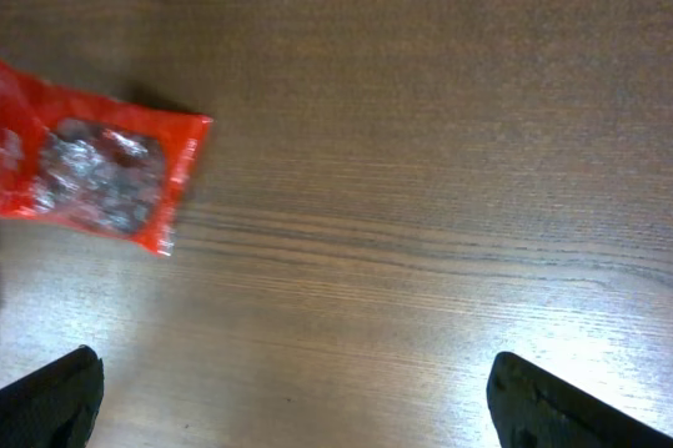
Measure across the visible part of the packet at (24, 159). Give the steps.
Physical size ≈ 9.0 cm
Edge pixels: (4, 217), (51, 84)
Size in pixels = √((51 − 4)² + (217 − 84)²) = 141 px
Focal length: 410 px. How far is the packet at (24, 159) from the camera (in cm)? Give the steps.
Depth = focal length × physical size / size in pixels = 410 × 9.0 / 141 = 26.2 cm
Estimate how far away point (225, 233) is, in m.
0.297
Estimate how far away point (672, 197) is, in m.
0.227
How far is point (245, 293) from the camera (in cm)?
30.5
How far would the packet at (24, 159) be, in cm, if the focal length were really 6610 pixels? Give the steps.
Depth = focal length × physical size / size in pixels = 6610 × 9.0 / 141 = 421.9 cm
